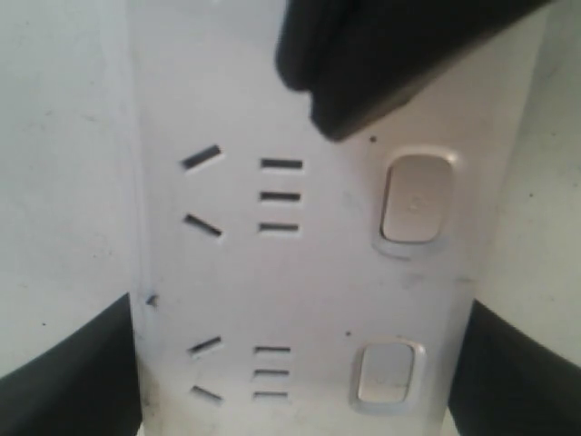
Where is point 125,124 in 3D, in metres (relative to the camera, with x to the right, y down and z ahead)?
(-0.025, -0.011, 0.068)

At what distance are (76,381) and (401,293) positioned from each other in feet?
0.181

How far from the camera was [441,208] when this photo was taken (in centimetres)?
7.5

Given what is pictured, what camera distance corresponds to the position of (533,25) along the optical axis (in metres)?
0.064

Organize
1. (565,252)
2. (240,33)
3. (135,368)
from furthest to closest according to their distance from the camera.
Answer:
(565,252)
(135,368)
(240,33)

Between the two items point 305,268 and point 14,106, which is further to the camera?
point 14,106

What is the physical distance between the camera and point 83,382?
0.237ft

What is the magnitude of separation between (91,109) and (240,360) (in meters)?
0.065

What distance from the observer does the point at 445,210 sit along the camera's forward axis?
0.245ft

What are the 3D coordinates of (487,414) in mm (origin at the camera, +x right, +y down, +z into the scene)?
(36, 39, 81)

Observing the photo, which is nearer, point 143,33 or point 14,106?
point 143,33

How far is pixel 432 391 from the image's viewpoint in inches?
3.54

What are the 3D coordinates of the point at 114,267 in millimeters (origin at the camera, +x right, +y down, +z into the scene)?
(-46, 18, 118)

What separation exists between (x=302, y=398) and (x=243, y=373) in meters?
0.014

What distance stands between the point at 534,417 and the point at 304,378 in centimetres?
3.9

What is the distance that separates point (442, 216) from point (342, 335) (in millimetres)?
28

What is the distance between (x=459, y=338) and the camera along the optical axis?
3.37 inches

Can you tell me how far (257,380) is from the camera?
0.280 ft

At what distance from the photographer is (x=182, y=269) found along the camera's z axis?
7.6cm

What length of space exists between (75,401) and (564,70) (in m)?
0.114

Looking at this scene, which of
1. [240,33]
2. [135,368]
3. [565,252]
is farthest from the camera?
[565,252]

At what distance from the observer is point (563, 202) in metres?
0.110

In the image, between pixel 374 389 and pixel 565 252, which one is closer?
pixel 374 389
